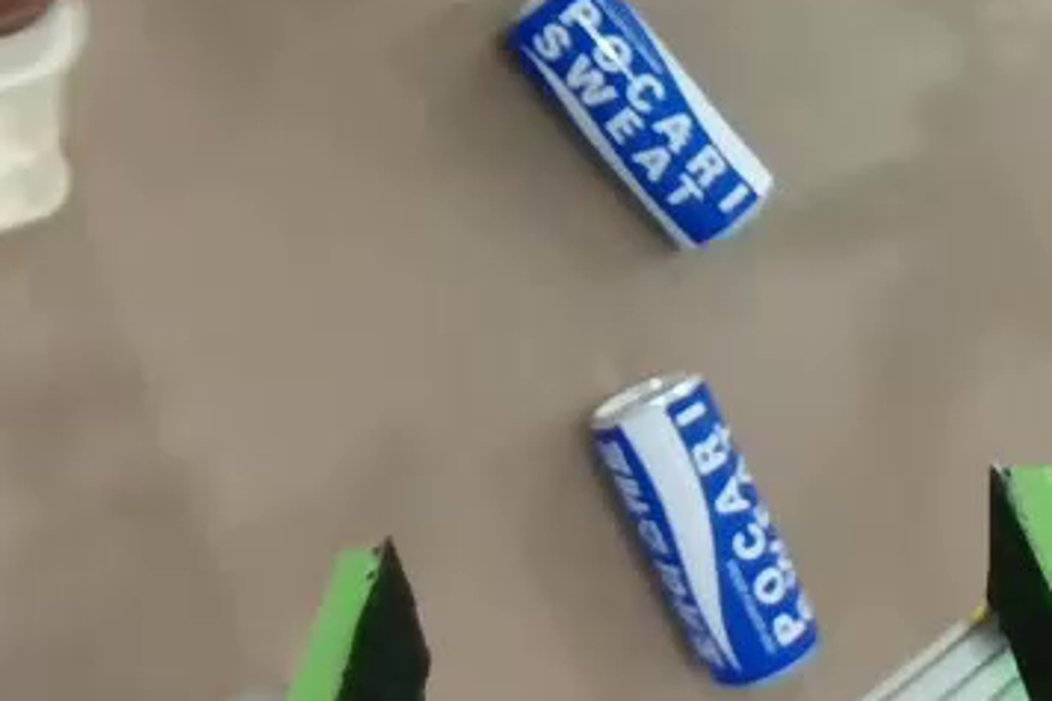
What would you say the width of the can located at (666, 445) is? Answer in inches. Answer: approximately 2.2 in
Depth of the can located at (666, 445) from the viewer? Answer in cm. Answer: approximately 45.4 cm
